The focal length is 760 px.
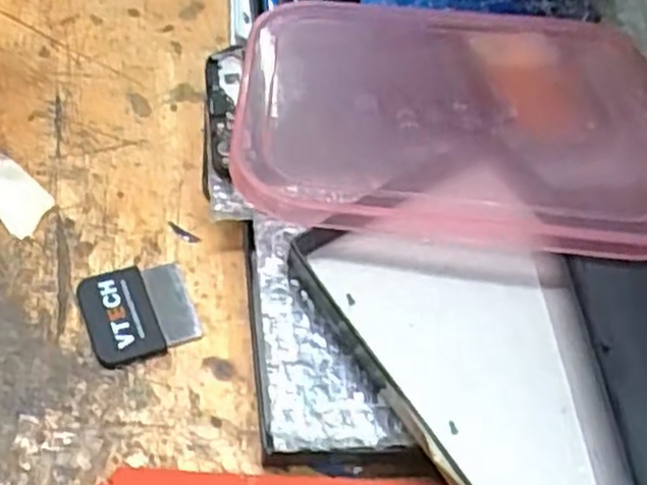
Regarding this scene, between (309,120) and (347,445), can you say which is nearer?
(347,445)

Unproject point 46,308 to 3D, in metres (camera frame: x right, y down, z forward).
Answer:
(-0.106, 0.025, 0.281)

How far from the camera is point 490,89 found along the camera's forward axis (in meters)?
0.319

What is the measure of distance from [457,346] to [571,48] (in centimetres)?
14.7

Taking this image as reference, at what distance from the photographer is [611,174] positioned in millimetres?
298

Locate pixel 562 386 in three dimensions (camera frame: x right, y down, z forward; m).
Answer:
(0.077, 0.048, 0.261)

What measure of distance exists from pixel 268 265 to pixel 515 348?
0.089m

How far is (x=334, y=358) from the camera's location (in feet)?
0.861

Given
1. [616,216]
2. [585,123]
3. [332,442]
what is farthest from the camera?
[585,123]

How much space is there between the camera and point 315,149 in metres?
0.293

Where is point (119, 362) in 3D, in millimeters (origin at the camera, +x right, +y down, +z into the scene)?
(-75, 44, 271)

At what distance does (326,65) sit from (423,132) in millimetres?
50

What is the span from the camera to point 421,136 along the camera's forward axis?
0.296 meters

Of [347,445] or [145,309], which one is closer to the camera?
[347,445]

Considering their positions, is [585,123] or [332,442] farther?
[585,123]

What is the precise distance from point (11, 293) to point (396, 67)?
0.177 meters

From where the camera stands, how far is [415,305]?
0.274 metres

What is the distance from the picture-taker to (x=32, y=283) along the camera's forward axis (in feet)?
0.936

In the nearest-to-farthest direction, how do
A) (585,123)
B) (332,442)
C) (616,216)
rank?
(332,442) < (616,216) < (585,123)

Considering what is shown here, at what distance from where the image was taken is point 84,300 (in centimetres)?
28.2

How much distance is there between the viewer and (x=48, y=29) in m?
0.364

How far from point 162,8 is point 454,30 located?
152 millimetres

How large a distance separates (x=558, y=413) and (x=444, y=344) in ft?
0.136
